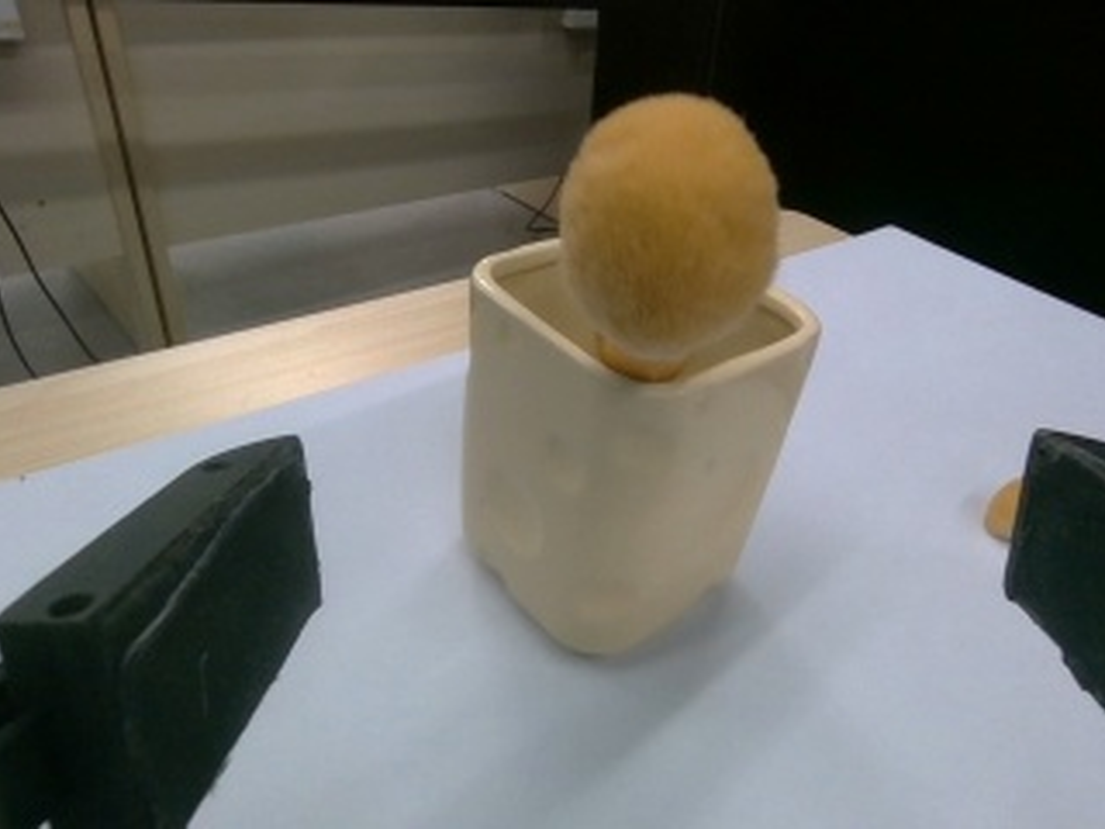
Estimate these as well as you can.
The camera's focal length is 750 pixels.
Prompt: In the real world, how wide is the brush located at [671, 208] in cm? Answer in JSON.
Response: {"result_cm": 3.8}

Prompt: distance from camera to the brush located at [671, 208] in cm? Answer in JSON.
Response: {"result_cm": 12.1}

